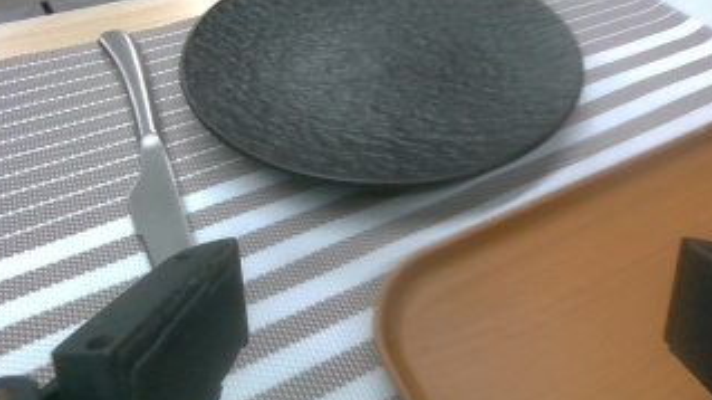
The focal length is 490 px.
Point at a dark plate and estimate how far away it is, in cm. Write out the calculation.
Location: (382, 72)
Endpoints: (181, 72), (581, 72)
Apparent size = 581 − 181 = 400 px
True size ≈ 20.0 cm
Depth = focal length × true size ÷ apparent size = 490 × 20.0 ÷ 400 = 24.5 cm
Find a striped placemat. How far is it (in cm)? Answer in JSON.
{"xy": [39, 249], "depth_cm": 19.3}
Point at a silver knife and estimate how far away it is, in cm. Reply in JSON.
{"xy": [157, 211], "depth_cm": 20.6}
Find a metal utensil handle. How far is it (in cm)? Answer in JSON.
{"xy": [117, 43], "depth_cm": 27.7}
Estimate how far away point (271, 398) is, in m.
0.162
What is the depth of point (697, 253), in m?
0.087
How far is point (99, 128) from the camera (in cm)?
24.1
